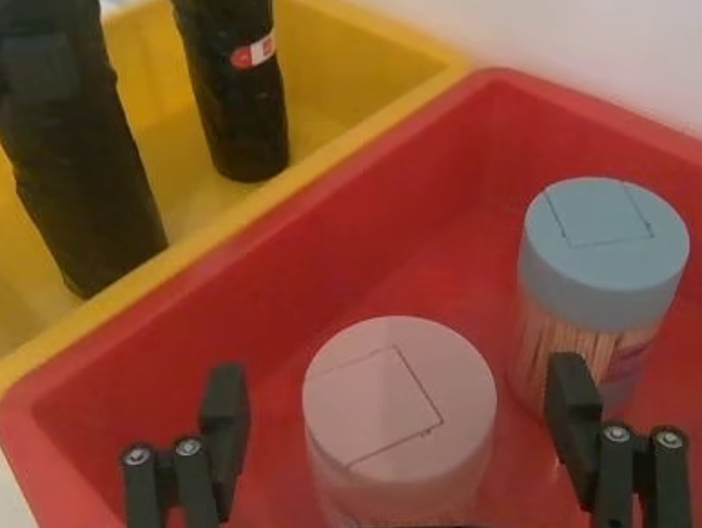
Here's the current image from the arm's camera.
Distance of the spot at <465, 13> from camera < 21 cm? True or false? Answer: false
Measure the spot at <425, 146> to the spot at <180, 9>, straight line. Answer: 12.0 cm
Is the gap between the camera and the spot at <425, 146> smaller than 46 cm? True or false? Answer: true
How far away from the viewer does the spot at <180, 9> sit? Answer: 29.7 cm
Tell me the distance from the viewpoint to the spot at <528, 360>. Answer: 24.0 cm
For the spot at <483, 463> and the spot at <227, 93>, whose distance to the camera is larger? Answer: the spot at <227, 93>
Give me the depth of the spot at <253, 149>. Answer: 34.7 cm
How far are the spot at <227, 93> and the spot at <528, 360> from each other? Answer: 18.0 cm
